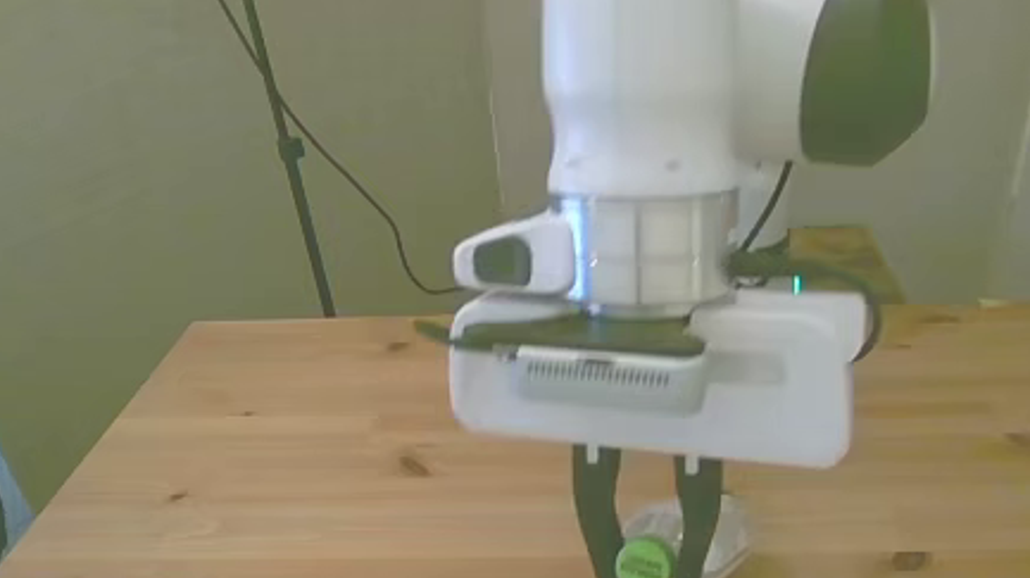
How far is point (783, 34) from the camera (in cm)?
43.6
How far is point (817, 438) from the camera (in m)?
0.424
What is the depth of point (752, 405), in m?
0.430
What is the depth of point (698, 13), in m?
0.374
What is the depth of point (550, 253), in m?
0.418
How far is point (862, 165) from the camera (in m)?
0.468
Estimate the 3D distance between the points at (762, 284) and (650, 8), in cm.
13.0
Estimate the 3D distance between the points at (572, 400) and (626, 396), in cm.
2.9
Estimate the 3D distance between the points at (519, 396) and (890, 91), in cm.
23.0
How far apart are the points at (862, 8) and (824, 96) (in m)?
0.042
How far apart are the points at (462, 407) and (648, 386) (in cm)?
10.3
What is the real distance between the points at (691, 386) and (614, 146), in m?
0.117
